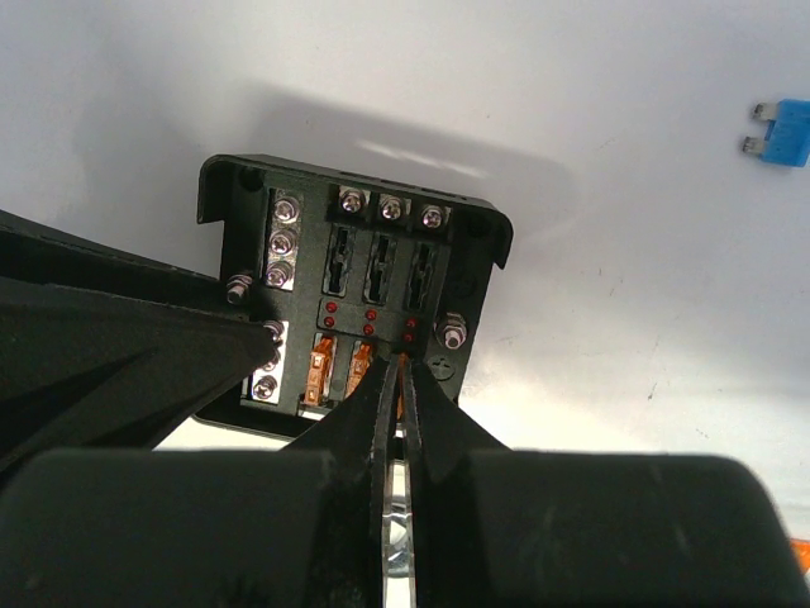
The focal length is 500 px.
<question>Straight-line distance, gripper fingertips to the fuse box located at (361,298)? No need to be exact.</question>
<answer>2 centimeters</answer>
